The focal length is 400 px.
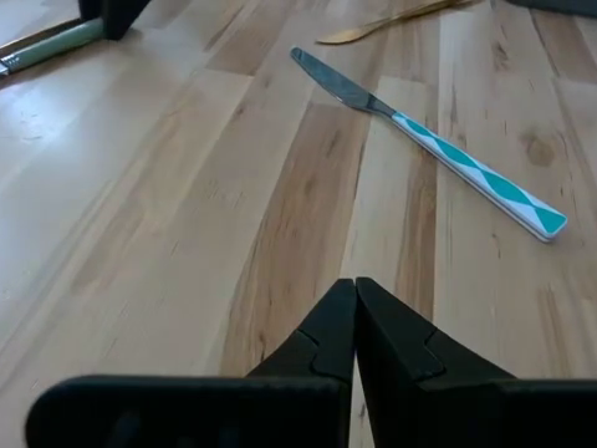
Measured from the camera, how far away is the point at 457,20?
1.206ft

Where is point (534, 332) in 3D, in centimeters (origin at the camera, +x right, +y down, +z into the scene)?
(10.3, 4.8, 16.9)

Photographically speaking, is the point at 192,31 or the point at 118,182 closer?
the point at 118,182

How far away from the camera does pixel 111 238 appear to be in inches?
7.78

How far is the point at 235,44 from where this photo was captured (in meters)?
0.323

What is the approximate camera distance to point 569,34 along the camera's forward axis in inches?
14.14

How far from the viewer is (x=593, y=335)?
169mm

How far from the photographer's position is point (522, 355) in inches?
6.42

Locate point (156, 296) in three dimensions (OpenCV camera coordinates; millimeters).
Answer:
(-62, 32, 178)

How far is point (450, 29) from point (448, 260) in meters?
0.261

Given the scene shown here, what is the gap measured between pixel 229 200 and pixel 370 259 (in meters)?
0.080

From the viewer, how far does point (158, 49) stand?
31.4cm

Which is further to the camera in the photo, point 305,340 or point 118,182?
point 118,182

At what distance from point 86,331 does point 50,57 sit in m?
0.230

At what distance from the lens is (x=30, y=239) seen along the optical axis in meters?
0.196

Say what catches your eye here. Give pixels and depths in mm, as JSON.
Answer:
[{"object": "light-blue-handled knife", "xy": [457, 156], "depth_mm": 233}]

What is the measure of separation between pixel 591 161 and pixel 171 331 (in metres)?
0.264
